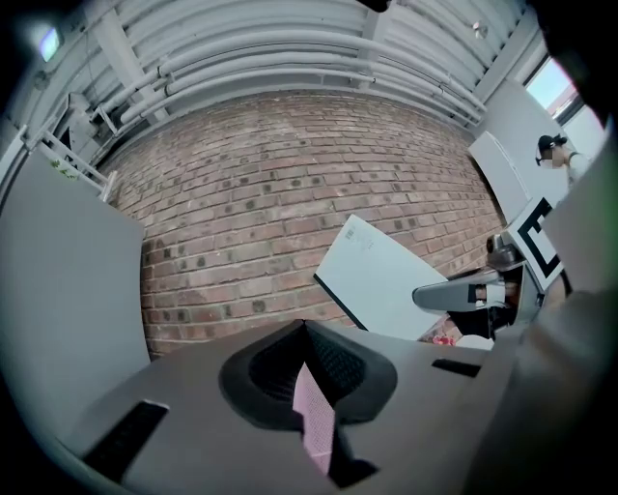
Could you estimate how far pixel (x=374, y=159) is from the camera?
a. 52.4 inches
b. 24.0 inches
b

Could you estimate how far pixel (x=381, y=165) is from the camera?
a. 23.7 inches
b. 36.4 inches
a

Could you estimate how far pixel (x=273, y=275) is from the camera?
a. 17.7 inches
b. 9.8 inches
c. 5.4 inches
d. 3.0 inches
a

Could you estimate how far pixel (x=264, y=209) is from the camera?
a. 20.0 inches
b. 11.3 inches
a

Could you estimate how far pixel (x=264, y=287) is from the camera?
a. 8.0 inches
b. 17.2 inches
b

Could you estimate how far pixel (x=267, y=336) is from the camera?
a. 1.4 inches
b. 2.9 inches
b

